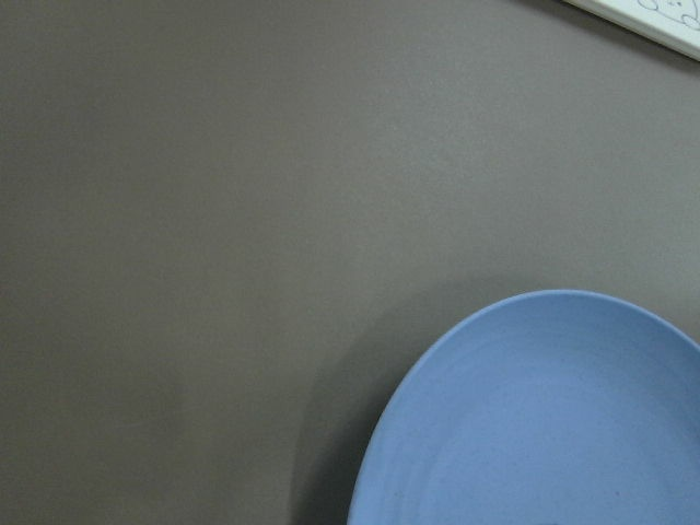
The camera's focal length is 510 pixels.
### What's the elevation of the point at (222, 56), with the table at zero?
Its height is 0.0 centimetres.

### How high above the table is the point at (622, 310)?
Its height is 2.8 centimetres.

